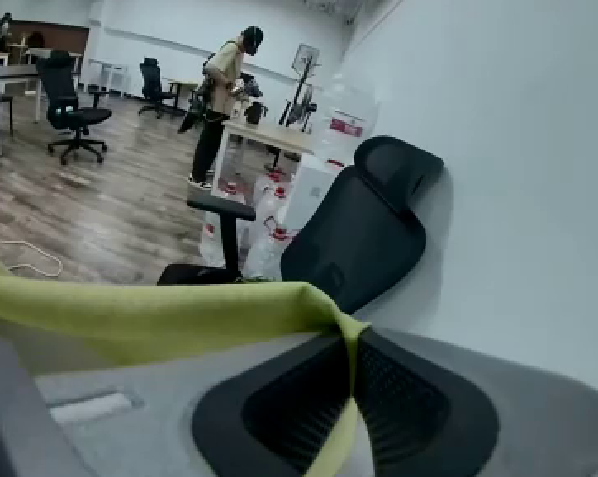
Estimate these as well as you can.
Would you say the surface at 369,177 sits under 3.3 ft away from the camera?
Yep
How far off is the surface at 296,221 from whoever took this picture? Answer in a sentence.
The camera is 4.7 ft from the surface at 296,221.
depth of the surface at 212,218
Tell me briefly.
5.4 ft.
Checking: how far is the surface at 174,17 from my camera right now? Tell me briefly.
Close to 12.7 ft.
